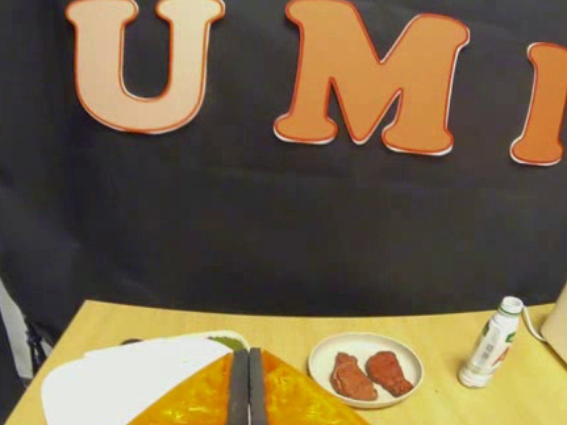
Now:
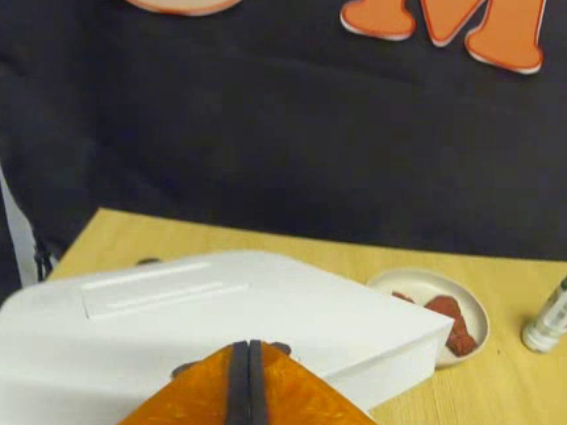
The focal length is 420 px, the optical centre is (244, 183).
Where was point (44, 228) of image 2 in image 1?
[34, 315]
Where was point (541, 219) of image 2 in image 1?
[476, 274]
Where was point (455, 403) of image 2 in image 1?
out of view
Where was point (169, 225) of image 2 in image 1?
[146, 312]
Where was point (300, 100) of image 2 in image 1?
[246, 200]
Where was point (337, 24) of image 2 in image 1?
[272, 136]
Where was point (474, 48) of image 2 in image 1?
[390, 141]
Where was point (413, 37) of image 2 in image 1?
[337, 139]
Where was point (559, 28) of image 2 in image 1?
[467, 108]
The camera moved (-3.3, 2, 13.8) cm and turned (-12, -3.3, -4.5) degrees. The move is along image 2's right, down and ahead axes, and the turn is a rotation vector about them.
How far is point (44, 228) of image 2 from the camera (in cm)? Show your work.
Match in image 1: (34, 315)
Lens distortion: too large to triangulate
Estimated depth: about 110.3 cm
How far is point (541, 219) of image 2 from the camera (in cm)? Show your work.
Match in image 1: (476, 274)
Lens distortion: too large to triangulate
Estimated depth: about 66.3 cm
